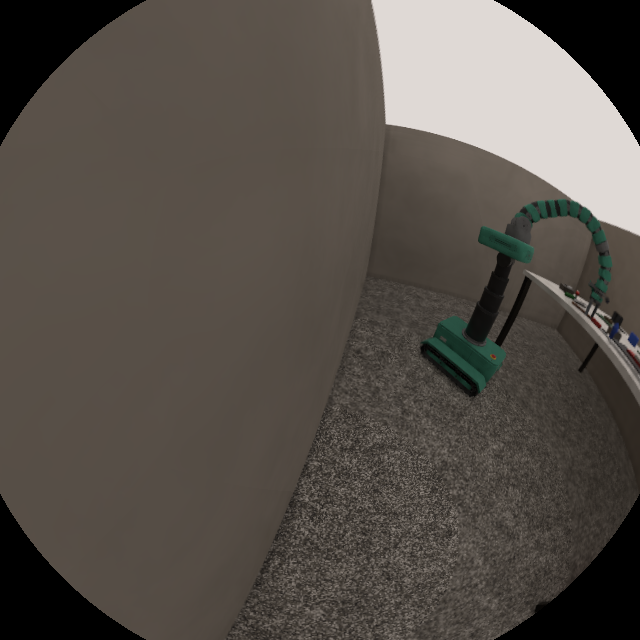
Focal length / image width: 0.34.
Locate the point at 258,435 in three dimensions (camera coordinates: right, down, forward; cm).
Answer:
(-7.4, 13.8, 23.1)

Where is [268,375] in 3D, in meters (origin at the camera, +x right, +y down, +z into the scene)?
(-0.056, 0.061, 0.231)

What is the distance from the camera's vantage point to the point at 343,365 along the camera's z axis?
50.60 inches

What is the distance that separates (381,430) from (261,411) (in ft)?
2.910

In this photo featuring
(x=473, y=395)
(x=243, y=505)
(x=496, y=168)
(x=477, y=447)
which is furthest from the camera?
(x=496, y=168)

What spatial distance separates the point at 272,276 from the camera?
19.1 centimetres

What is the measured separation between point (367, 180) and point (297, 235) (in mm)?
767

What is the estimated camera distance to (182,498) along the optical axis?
0.098 m

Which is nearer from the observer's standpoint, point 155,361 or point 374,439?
point 155,361

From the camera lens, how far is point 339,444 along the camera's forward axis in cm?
85.9

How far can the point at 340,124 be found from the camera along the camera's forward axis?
10.11 inches

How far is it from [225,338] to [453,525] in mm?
1078

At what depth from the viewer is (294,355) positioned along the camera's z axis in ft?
1.032

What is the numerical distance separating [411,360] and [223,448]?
139.0 centimetres

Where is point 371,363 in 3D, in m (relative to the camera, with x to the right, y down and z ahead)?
(0.318, 0.269, 1.313)

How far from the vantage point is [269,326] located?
20.9 cm

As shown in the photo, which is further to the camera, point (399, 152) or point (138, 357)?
point (399, 152)

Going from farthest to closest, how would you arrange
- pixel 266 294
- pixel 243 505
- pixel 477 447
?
pixel 477 447 > pixel 243 505 > pixel 266 294

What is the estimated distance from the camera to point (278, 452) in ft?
1.101

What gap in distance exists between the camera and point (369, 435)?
35.45 inches

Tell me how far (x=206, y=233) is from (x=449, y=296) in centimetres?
274.1

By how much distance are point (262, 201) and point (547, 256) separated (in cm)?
329.0

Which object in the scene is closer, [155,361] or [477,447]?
[155,361]
